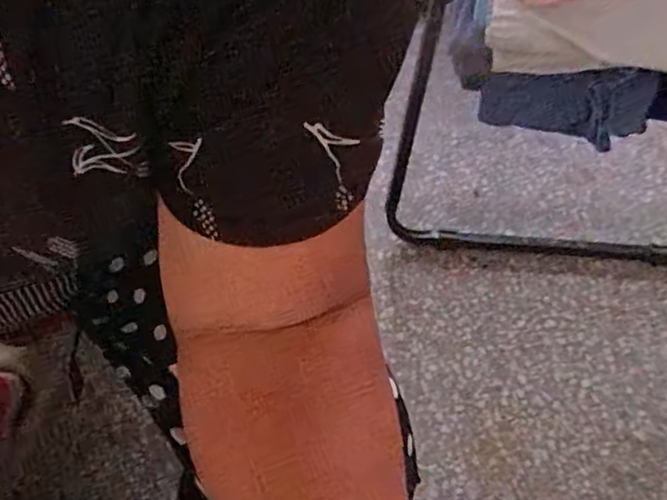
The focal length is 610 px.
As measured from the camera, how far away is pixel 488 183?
0.98 m

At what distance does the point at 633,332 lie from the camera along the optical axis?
889 millimetres

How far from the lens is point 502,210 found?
96.2 centimetres

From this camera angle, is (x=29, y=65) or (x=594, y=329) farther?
(x=594, y=329)

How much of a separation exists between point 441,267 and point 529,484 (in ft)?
1.00

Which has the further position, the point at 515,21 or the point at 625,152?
the point at 625,152

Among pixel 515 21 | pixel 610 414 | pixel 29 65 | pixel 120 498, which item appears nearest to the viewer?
pixel 29 65

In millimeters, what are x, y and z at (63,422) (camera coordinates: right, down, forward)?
(-323, 204, 694)

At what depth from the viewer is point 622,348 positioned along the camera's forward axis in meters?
0.88

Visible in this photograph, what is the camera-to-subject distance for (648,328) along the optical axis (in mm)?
889

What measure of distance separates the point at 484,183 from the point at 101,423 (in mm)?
658

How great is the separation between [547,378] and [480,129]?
1.325 feet

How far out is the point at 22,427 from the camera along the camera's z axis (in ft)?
2.16

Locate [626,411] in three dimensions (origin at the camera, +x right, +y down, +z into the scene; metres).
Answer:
(0.382, 0.213, 0.843)

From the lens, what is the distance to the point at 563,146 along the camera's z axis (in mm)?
1038

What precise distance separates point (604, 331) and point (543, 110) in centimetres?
42.1

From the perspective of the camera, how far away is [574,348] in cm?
87.7

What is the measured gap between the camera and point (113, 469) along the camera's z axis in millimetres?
705

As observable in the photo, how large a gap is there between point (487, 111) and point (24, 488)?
625mm

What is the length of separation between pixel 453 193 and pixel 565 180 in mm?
189

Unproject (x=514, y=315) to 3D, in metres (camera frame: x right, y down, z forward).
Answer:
(0.251, 0.092, 0.887)

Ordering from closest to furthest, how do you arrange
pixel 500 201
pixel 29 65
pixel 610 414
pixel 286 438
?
pixel 286 438 < pixel 29 65 < pixel 610 414 < pixel 500 201

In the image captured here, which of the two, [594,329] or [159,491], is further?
[594,329]
